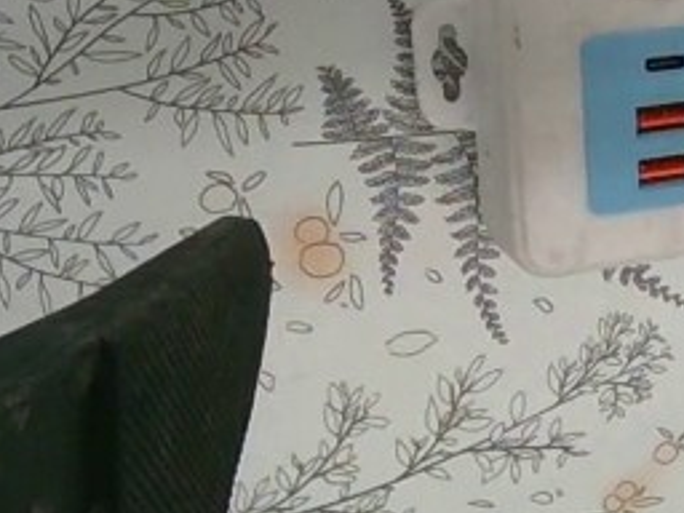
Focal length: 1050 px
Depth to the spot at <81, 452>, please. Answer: about 9.9 centimeters
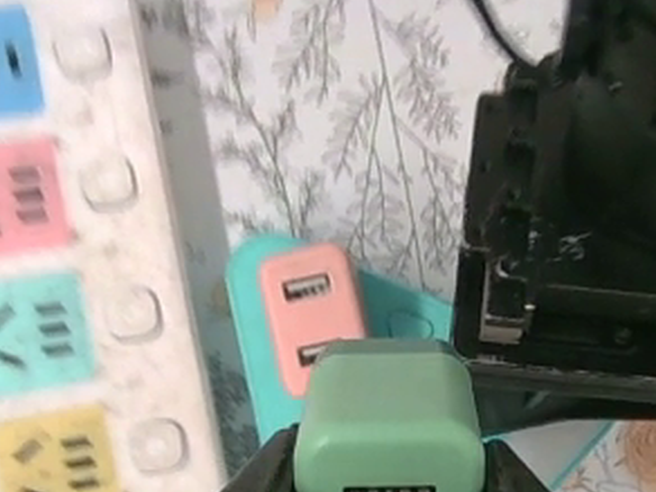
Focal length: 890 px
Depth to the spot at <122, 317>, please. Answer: about 27.8 centimeters
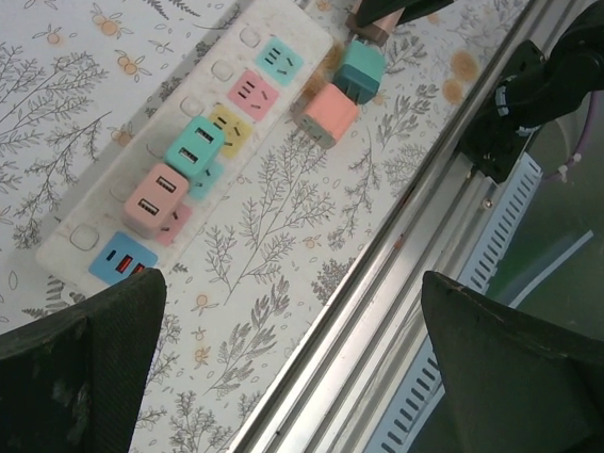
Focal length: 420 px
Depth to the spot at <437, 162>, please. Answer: about 45.1 centimeters
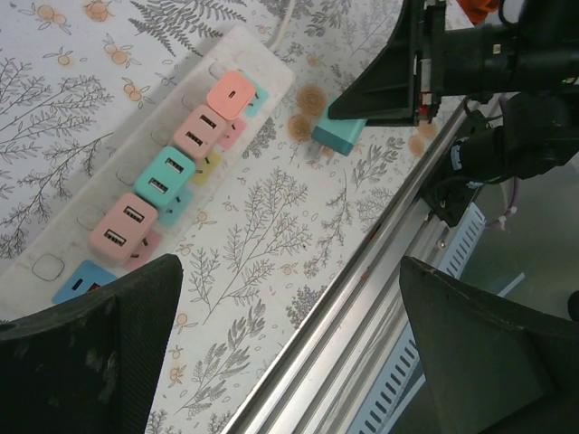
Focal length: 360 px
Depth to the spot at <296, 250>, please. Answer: about 35.3 centimeters
